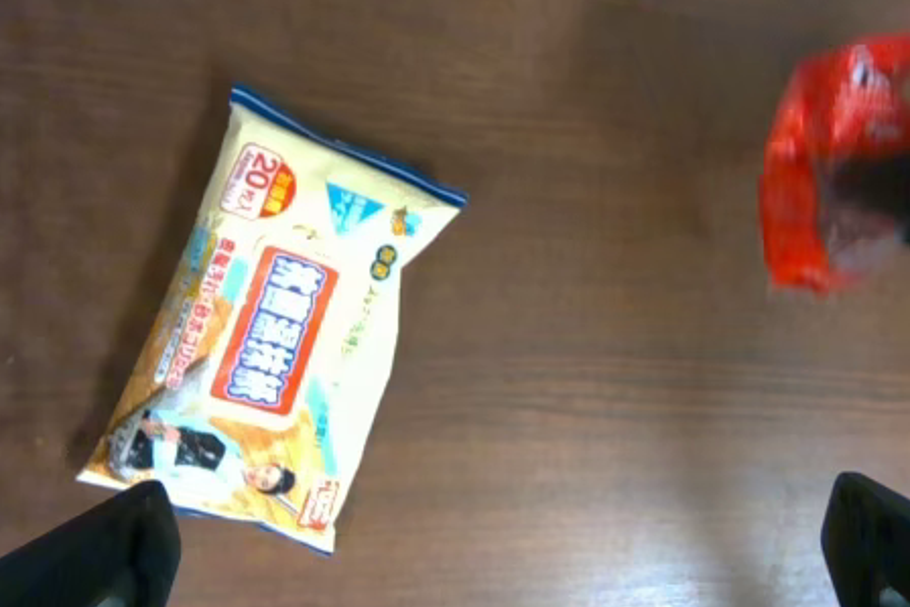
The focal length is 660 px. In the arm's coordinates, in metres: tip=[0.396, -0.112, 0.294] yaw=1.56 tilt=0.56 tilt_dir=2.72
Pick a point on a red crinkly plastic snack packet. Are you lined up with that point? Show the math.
Red crinkly plastic snack packet: pixel (843, 118)
Where the gripper would land: (378, 366)
Offset right in the image ≈ 0.231 m
Offset up in the image ≈ 0.134 m
Image right, in the arm's axes = (cos(yaw), sin(yaw)) = (cos(1.56), sin(1.56)) = (0.011, 1.000)
Image up, in the arm's axes = (-sin(yaw), cos(yaw)) = (-1.000, 0.011)
Move = offset right × image right + offset up × image up = 0.231 × (0.011, 1.000) + 0.134 × (-1.000, 0.011) = (-0.131, 0.232) m
Goal = tip + move = (0.396, -0.112) + (-0.131, 0.232) = (0.265, 0.120) m
Length of the move = √((-0.131)² + 0.232²) = 0.266 m
Lined up (within 0.02 m)? 0.266 ≥ 0.02, so no
